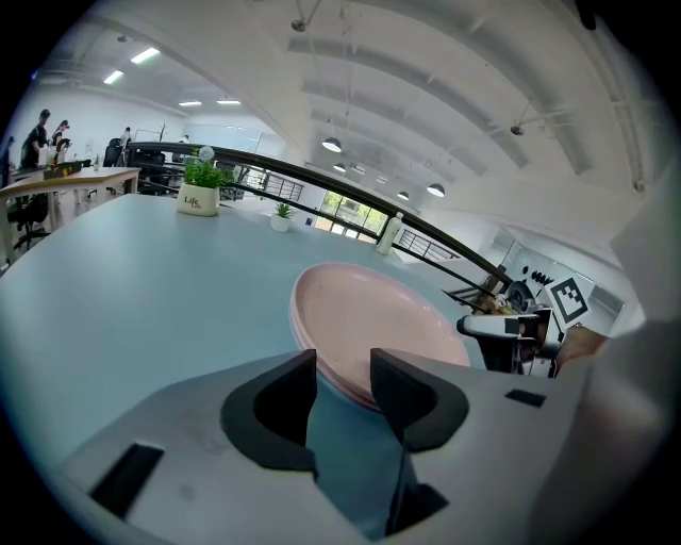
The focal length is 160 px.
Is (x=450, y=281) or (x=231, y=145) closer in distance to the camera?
(x=450, y=281)

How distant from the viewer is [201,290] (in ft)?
0.521

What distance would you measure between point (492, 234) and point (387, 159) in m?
4.237

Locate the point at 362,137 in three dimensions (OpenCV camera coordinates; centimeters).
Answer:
(61.6, -451.4, 445.8)

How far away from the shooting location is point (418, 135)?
3322 millimetres

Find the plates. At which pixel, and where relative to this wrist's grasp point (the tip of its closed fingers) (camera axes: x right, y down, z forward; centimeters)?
(372, 320), offset (2.8, 0.8, 8.5)

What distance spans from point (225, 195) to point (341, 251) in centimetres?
420.1

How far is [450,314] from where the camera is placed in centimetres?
43.5

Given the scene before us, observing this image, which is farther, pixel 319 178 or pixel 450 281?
pixel 450 281

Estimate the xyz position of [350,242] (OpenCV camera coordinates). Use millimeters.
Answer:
(30, -136, 714)

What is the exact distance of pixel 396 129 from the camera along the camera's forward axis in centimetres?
347.6

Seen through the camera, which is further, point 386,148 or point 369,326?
point 386,148

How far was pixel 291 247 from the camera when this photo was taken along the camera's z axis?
39.1 centimetres

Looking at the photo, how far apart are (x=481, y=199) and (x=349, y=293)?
17.272 feet

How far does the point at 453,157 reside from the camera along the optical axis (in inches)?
133.75

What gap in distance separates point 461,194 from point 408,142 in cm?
228.2

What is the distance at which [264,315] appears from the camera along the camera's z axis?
0.175 m

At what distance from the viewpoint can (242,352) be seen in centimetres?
12.3
